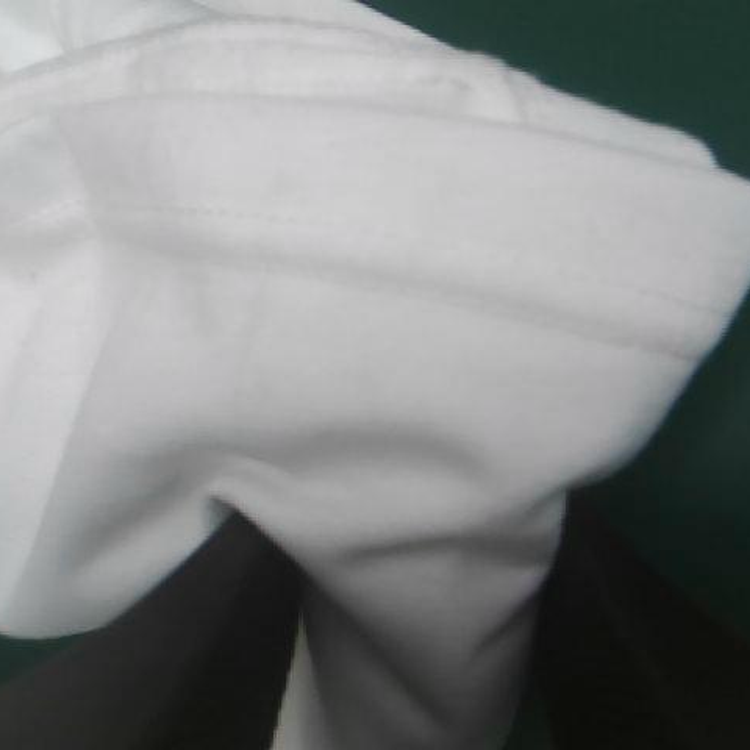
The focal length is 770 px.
Query: How far laterally do the gripper fingers have to travel to be aligned with the T-shirt @ [349, 313]? (Unit: centimetres)
Result: left: 0.9
